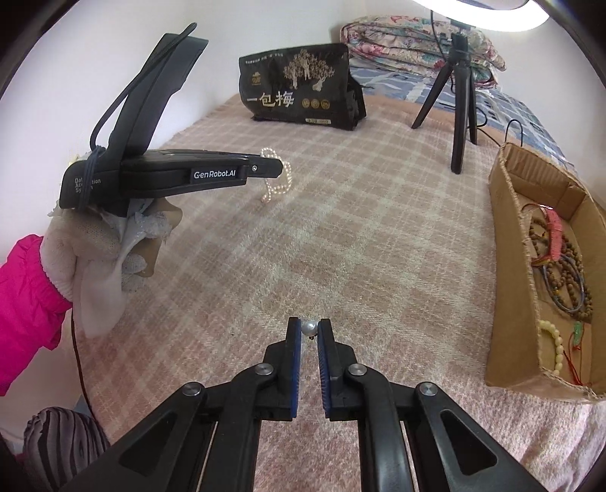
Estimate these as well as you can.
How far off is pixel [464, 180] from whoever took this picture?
about 22.6 cm
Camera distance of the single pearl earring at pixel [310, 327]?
about 12.0 cm
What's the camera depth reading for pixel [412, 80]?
about 59.3 cm
